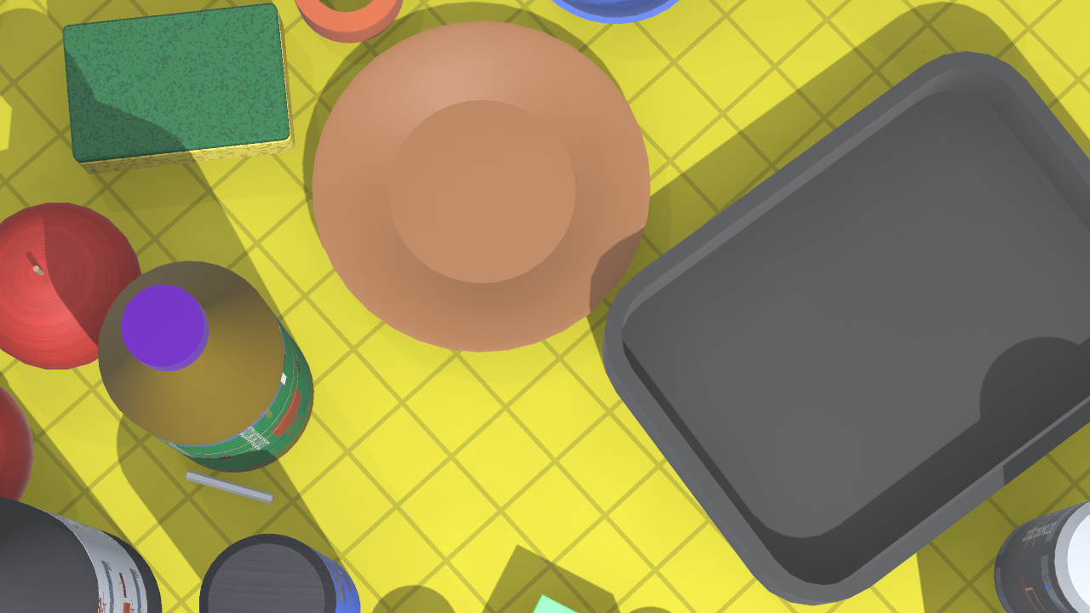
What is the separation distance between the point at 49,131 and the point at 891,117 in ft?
1.248

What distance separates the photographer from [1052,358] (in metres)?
1.060

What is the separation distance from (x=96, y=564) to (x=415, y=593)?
0.599ft

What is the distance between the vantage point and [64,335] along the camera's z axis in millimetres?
1006

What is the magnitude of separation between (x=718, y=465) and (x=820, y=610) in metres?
0.078

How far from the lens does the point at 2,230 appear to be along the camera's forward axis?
39.95 inches

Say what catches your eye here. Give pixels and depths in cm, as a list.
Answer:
- sponge (178,88): 105.1 cm
- plate (481,186): 107.1 cm

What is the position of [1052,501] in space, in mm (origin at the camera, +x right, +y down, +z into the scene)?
(225, 87, 1053)

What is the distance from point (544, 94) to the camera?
1.072 metres

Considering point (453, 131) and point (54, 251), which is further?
point (453, 131)

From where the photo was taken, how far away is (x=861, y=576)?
3.290 ft

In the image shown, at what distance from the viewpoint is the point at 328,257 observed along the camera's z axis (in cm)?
107.0

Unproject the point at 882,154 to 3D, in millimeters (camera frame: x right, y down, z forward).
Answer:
(153, -69, 1074)

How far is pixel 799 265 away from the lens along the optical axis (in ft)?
3.498

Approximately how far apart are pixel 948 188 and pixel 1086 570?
222mm

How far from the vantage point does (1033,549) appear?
964 mm
